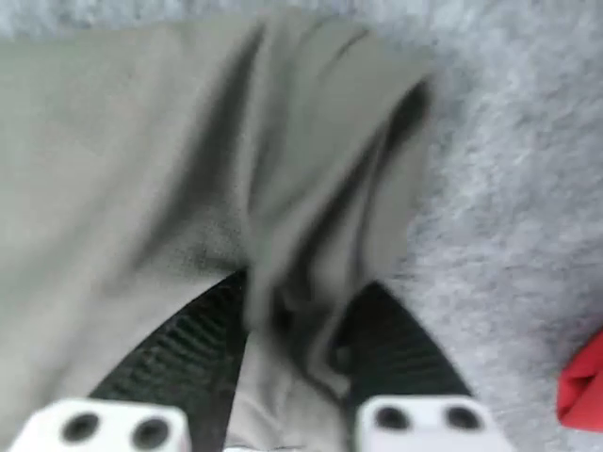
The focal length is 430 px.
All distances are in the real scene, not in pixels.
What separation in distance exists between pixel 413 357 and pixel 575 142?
5.8cm

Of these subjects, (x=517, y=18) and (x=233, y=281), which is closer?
(x=517, y=18)

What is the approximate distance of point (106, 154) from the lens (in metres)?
0.100

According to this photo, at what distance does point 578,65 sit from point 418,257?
0.055m

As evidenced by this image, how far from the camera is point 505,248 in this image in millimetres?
112

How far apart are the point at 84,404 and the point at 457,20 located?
0.096 meters

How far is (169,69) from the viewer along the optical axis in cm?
8.8

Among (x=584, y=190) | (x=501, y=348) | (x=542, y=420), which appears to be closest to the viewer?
(x=584, y=190)

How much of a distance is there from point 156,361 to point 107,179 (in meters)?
0.045

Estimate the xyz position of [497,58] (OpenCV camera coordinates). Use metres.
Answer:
(0.039, -0.031, 0.083)

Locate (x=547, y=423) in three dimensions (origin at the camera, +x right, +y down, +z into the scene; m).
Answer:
(0.100, 0.081, 0.171)

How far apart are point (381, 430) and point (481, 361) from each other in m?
0.087

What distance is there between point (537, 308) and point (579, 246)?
0.025m

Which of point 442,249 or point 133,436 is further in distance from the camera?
point 442,249

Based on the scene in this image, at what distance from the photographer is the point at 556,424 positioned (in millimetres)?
171

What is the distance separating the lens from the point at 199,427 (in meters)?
0.078

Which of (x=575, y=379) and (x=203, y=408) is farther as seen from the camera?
(x=575, y=379)

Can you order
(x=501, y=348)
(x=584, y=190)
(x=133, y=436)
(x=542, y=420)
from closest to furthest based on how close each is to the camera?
(x=133, y=436) < (x=584, y=190) < (x=501, y=348) < (x=542, y=420)

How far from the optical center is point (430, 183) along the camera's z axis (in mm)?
99

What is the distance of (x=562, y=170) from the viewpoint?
3.83 inches

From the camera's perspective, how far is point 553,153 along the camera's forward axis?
0.095 metres

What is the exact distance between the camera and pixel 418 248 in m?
0.112

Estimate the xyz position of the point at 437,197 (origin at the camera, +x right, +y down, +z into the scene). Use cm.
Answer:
(3.4, -0.6, 10.2)
